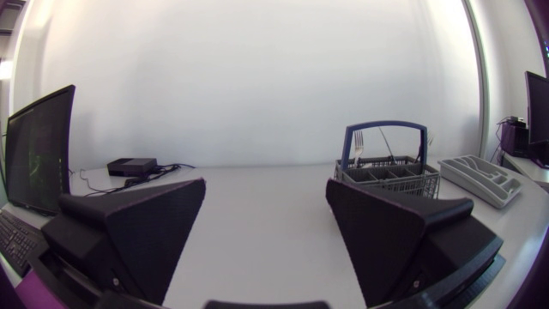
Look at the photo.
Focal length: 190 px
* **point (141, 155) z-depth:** 83.6 cm.
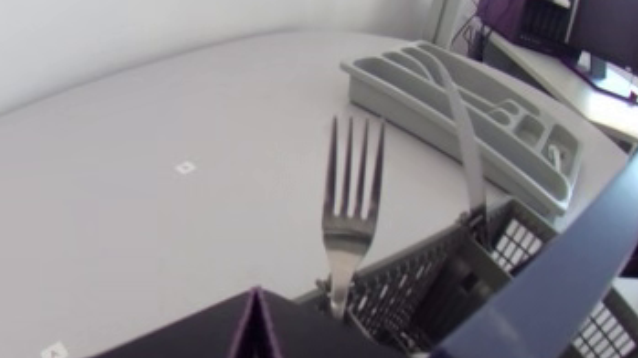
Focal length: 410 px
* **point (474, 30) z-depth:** 140.7 cm.
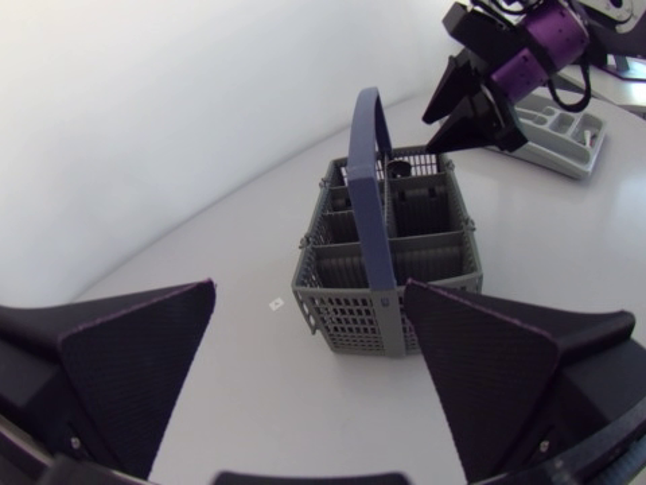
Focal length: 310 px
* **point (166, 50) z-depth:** 47.5 cm.
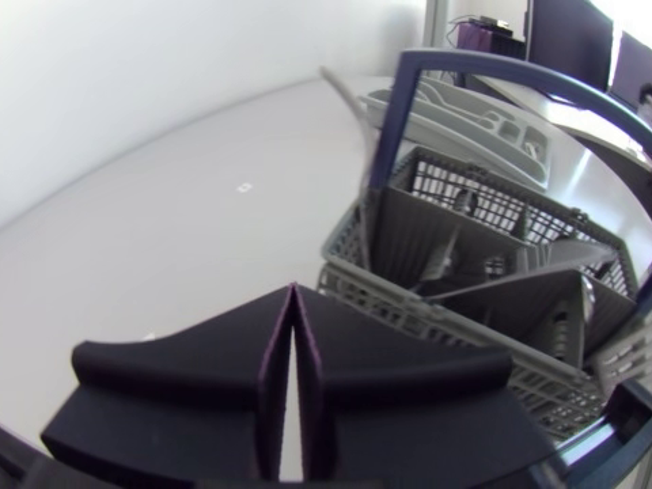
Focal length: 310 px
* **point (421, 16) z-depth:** 106.4 cm.
